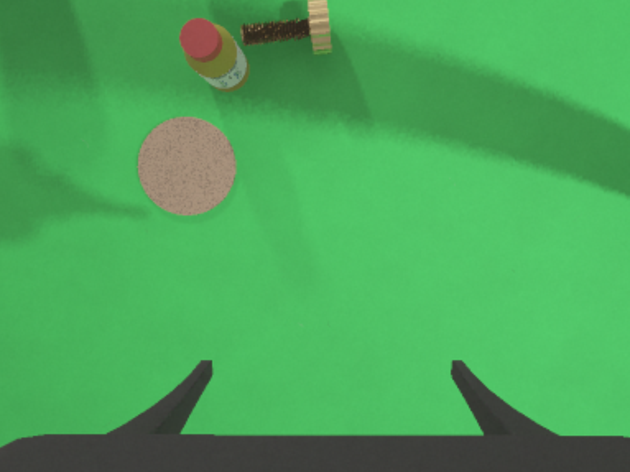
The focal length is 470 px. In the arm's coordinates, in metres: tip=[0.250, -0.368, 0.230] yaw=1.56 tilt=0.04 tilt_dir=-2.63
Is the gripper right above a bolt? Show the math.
Bolt: at (293, 28)
Spot straight below the gripper: (337, 259)
Error right in the image ≈ -0.039 m
Error up in the image ≈ 0.211 m
Image right, in the arm's axes = (cos(yaw), sin(yaw)) = (cos(1.56), sin(1.56)) = (0.011, 1.000)
Image up, in the arm's axes = (-sin(yaw), cos(yaw)) = (-1.000, 0.011)
Move = error right * image right + error up * image up = -0.039 * (0.011, 1.000) + 0.211 * (-1.000, 0.011) = (-0.211, -0.037) m
Target = tip + move = (0.250, -0.368) + (-0.211, -0.037) = (0.039, -0.405) m
Length of the move = sqrt((-0.211)^2 + (-0.037)^2) = 0.214 m
Lined up (within 0.02 m)? 0.214 >= 0.02, so no
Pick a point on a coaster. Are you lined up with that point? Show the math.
Coaster: at (186, 165)
Spot straight below the gripper: (337, 259)
Error right in the image ≈ -0.145 m
Error up in the image ≈ 0.091 m
Image right, in the arm's axes = (cos(yaw), sin(yaw)) = (cos(1.56), sin(1.56)) = (0.011, 1.000)
Image up, in the arm's axes = (-sin(yaw), cos(yaw)) = (-1.000, 0.011)
Move = error right * image right + error up * image up = -0.145 * (0.011, 1.000) + 0.091 * (-1.000, 0.011) = (-0.093, -0.144) m
Target = tip + move = (0.250, -0.368) + (-0.093, -0.144) = (0.157, -0.512) m
Length of the move = sqrt((-0.093)^2 + (-0.144)^2) = 0.171 m
Lined up (within 0.02 m)? 0.171 >= 0.02, so no
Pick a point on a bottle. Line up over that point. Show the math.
Bottle: at (214, 55)
Spot straight below the gripper: (337, 259)
Error right in the image ≈ -0.096 m
Error up in the image ≈ 0.172 m
Image right, in the arm's axes = (cos(yaw), sin(yaw)) = (cos(1.56), sin(1.56)) = (0.011, 1.000)
Image up, in the arm's axes = (-sin(yaw), cos(yaw)) = (-1.000, 0.011)
Move = error right * image right + error up * image up = -0.096 * (0.011, 1.000) + 0.172 * (-1.000, 0.011) = (-0.173, -0.094) m
Target = tip + move = (0.250, -0.368) + (-0.173, -0.094) = (0.077, -0.462) m
Length of the move = sqrt((-0.173)^2 + (-0.094)^2) = 0.197 m
Lined up before the move (within 0.02 m)? 0.197 >= 0.02, so no
